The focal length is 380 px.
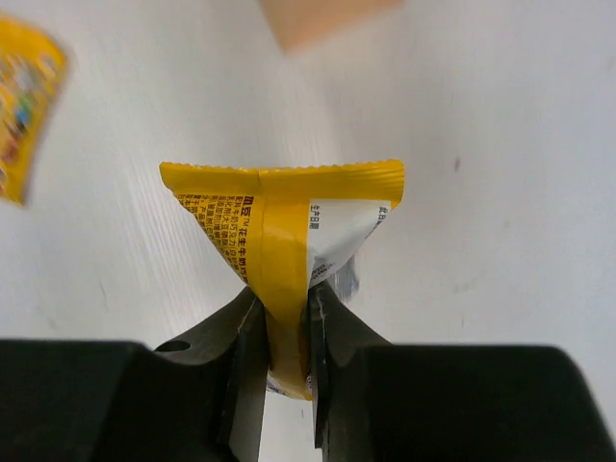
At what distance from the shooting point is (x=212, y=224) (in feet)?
0.35

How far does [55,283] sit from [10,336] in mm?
61

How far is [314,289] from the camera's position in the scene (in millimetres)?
117

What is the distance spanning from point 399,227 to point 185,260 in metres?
0.19

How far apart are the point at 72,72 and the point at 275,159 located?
6.83 inches

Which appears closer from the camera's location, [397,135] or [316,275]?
[316,275]

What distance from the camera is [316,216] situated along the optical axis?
4.15 inches

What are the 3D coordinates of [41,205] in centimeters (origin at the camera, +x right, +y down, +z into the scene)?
(-21.9, -2.6, 30.7)

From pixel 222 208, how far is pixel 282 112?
0.23m

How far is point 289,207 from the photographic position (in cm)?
10.6

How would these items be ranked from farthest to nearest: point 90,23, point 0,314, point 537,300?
point 537,300 > point 0,314 > point 90,23

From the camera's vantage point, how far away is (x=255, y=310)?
0.329ft

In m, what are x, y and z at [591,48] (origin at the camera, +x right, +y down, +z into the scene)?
(0.245, -0.163, 0.322)

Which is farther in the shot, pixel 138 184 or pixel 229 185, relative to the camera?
pixel 138 184

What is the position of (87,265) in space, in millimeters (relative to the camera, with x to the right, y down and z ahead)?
(-187, 24, 316)

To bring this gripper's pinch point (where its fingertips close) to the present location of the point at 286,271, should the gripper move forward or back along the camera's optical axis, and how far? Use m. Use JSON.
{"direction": "back", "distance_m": 0.046}

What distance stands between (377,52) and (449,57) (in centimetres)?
6.1

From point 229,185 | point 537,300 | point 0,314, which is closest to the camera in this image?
point 229,185

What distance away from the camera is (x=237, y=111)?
0.31 m

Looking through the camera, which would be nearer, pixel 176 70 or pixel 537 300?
pixel 176 70

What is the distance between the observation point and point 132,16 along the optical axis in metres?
0.29

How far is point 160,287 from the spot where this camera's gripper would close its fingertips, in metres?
0.21

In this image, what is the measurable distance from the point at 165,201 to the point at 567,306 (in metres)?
0.38

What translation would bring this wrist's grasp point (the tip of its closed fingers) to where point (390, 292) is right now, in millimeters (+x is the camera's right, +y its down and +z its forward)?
(80, 33, 190)

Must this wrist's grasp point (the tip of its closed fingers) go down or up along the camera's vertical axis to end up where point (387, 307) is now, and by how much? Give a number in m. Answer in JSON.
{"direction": "down", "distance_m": 0.047}

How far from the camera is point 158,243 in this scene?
12.52 inches

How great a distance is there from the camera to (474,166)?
329mm
